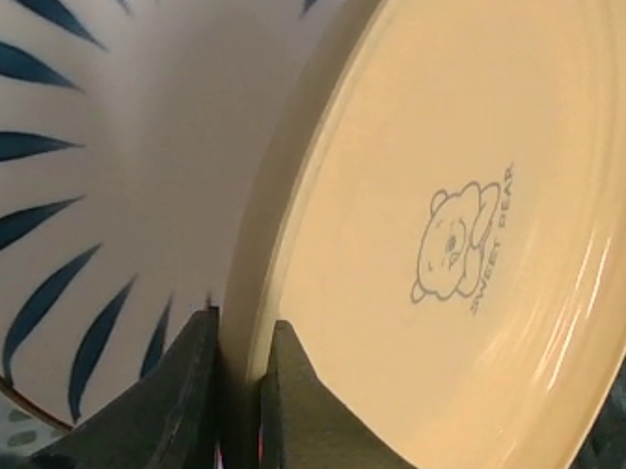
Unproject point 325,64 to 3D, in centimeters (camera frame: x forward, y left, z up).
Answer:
(11.3, -0.2, 2.6)

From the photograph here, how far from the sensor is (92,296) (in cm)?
21.5

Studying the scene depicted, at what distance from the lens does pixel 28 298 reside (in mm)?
201

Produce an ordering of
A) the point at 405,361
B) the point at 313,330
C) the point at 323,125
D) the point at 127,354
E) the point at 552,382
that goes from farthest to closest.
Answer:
1. the point at 552,382
2. the point at 127,354
3. the point at 405,361
4. the point at 313,330
5. the point at 323,125

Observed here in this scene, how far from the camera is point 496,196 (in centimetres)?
20.6

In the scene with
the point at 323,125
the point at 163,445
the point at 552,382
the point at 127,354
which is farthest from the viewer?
the point at 552,382

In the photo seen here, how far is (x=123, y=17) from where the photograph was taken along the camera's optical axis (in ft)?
0.678

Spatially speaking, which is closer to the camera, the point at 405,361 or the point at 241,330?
the point at 241,330

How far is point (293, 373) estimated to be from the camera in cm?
10.8

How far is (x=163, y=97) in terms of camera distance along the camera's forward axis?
0.221 m

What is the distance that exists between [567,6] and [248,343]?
135 mm

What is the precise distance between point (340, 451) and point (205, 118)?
6.62 inches

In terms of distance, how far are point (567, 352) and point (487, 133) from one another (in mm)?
97

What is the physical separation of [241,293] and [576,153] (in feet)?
0.501

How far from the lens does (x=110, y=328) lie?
0.221 metres

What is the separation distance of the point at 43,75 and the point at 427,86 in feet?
0.335

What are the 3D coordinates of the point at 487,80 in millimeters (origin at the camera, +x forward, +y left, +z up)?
(184, -43, 38)

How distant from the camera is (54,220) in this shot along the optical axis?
203mm

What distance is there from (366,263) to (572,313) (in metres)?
0.113

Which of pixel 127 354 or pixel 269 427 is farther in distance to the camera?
pixel 127 354

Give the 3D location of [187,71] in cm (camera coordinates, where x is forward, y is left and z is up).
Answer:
(22.5, 3.9, 5.0)

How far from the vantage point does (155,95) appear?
219 mm
